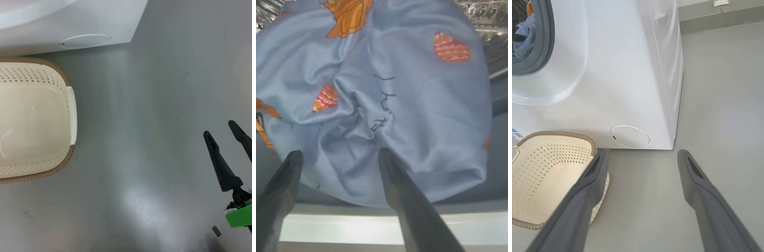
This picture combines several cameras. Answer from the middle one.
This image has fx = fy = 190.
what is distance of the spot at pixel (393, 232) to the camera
Approximately 19.5 cm.
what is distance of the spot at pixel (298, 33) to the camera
Approximately 11.0 cm.
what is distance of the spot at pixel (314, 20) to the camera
Approximately 11.4 cm.
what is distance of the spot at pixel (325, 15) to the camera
Approximately 11.5 cm.
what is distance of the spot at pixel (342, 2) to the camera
Approximately 11.4 cm.
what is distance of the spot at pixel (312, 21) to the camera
Approximately 11.4 cm.
